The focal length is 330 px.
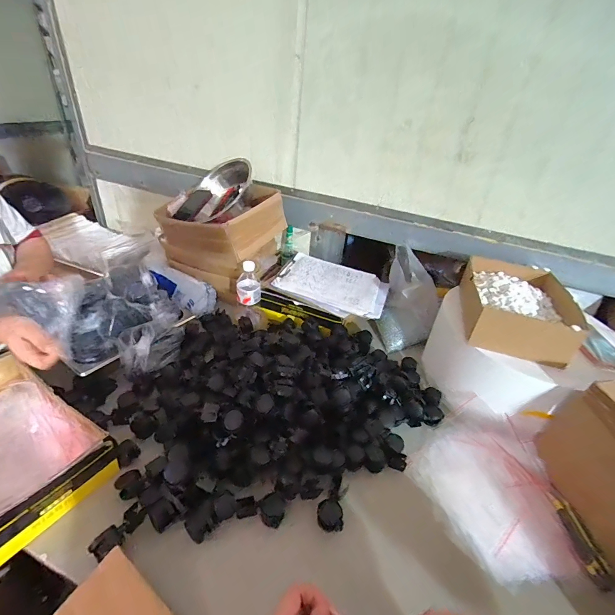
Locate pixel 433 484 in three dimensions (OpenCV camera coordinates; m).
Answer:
(0.254, 0.355, 0.670)

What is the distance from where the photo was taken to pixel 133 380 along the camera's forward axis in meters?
0.779

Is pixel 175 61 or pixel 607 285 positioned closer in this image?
pixel 607 285

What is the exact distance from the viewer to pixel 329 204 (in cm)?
111.8

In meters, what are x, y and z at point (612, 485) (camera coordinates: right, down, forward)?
(0.529, 0.309, 0.578)

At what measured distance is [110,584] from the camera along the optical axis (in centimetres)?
47.8

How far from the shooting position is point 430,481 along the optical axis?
675 millimetres

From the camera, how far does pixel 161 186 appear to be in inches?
53.24

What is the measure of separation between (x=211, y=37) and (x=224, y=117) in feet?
0.708

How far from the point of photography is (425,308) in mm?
1032

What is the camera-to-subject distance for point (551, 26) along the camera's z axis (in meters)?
0.730

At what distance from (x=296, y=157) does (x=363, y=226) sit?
315 millimetres

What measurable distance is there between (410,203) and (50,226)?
4.764ft

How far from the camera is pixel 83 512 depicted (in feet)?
1.840

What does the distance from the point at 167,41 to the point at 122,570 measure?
1.420 metres

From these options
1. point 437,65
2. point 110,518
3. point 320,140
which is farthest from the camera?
point 320,140

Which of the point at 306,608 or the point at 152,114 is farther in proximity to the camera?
the point at 152,114

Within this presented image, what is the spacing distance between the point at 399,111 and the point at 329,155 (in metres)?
0.247

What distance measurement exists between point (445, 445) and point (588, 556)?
27.7 cm

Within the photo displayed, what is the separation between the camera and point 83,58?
1204 mm

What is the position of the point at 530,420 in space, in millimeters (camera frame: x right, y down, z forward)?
(482, 243, 719)

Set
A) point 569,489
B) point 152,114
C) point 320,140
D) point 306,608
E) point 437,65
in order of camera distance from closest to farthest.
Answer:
1. point 306,608
2. point 569,489
3. point 437,65
4. point 320,140
5. point 152,114

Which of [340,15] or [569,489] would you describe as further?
[340,15]
